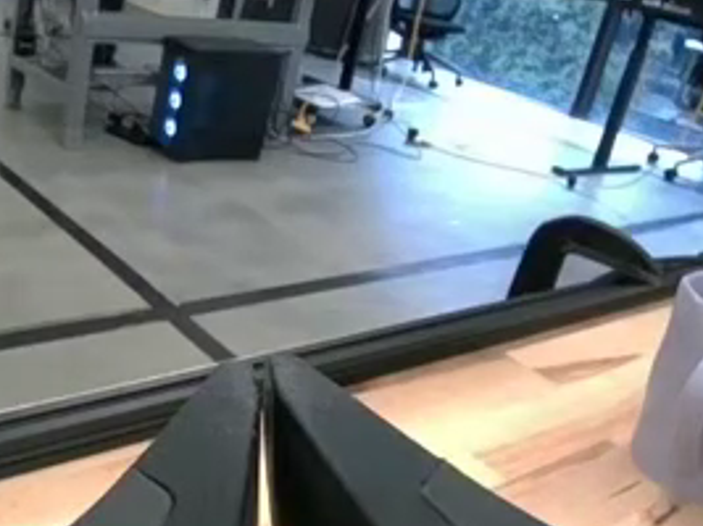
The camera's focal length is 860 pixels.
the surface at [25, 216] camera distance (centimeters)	244.4
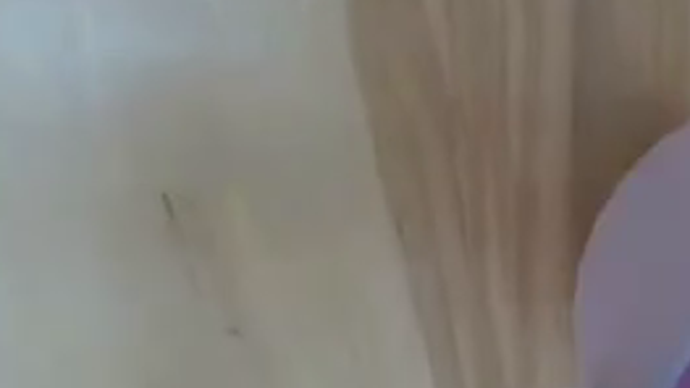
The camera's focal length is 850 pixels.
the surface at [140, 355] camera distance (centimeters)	17.6
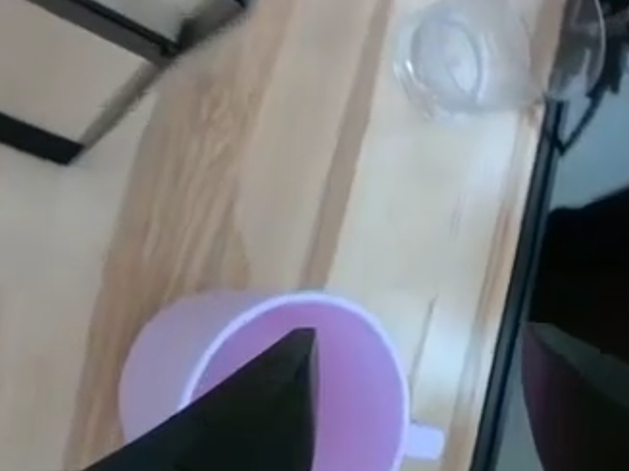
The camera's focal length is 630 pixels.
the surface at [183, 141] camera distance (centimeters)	28.8
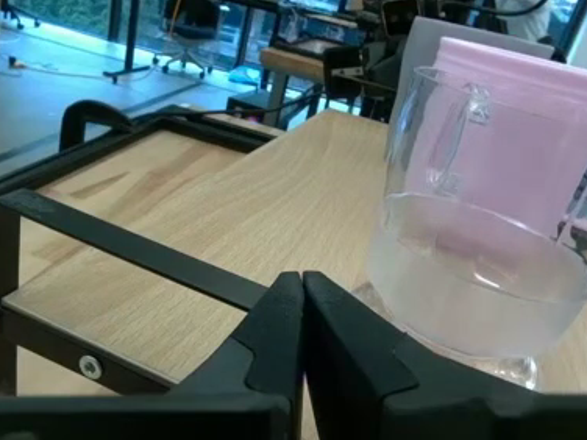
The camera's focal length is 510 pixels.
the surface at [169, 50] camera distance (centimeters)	373.4
